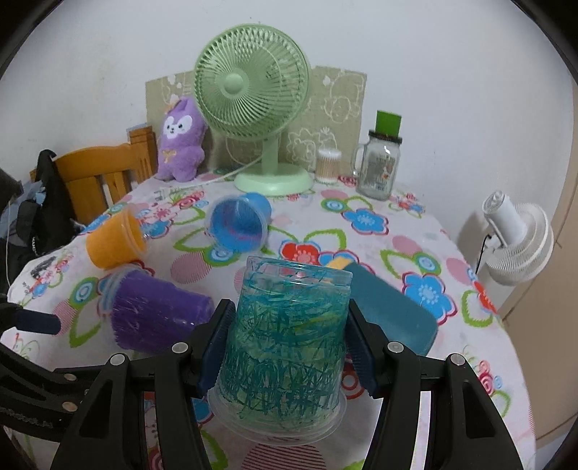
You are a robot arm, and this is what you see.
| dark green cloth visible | No |
| flowered cloth (x, y) | column 415, row 253 |
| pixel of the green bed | Green bed not found |
